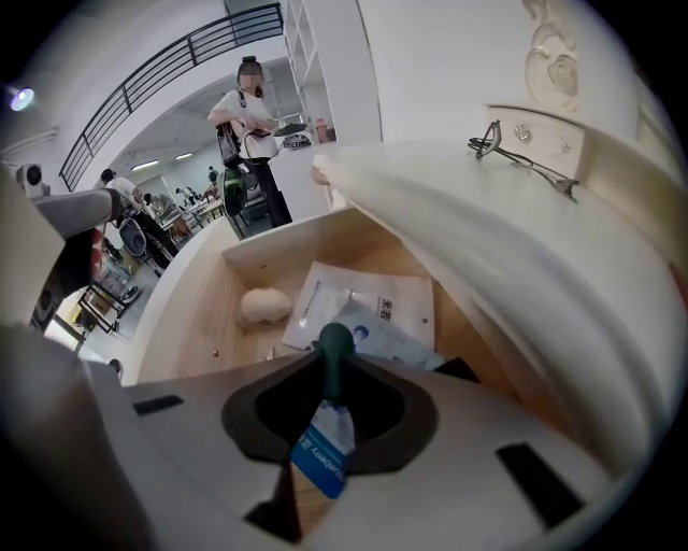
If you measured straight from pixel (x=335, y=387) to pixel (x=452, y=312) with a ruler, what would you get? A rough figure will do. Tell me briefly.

Estimated: 0.14 meters.

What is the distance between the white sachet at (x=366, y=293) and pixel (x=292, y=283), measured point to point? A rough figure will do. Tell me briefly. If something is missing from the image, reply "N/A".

Estimated: 0.10 meters.

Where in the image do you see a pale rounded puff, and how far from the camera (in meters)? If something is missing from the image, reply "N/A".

(x=264, y=304), 0.17 meters

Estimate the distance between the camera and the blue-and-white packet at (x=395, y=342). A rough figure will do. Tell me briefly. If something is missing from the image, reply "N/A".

Approximately 0.14 meters.

